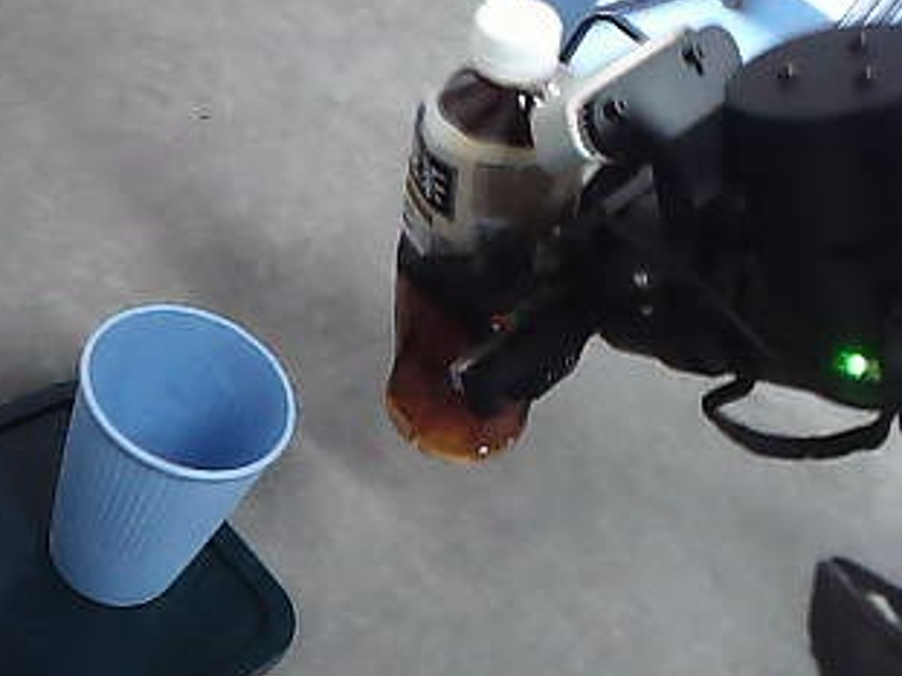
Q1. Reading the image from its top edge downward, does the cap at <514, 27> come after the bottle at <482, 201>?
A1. no

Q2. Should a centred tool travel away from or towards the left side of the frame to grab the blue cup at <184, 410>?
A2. towards

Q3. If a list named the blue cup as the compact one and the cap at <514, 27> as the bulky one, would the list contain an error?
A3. yes

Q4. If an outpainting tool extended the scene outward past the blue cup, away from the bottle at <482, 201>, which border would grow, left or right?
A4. left

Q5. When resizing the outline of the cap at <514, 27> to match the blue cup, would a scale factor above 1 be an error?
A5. no

